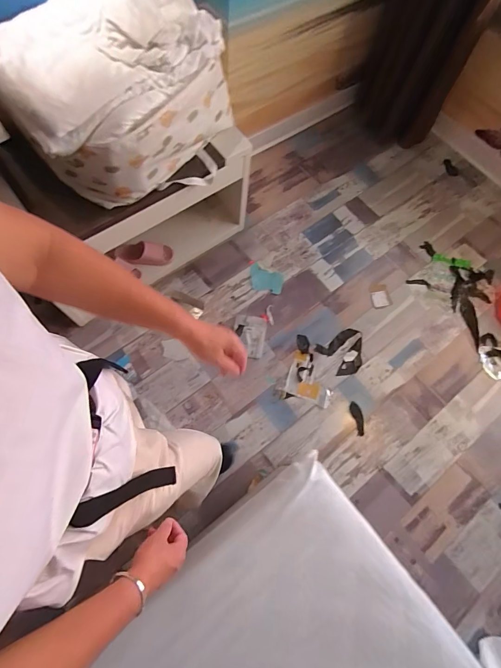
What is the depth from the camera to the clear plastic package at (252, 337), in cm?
149.8
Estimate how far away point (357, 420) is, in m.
1.40
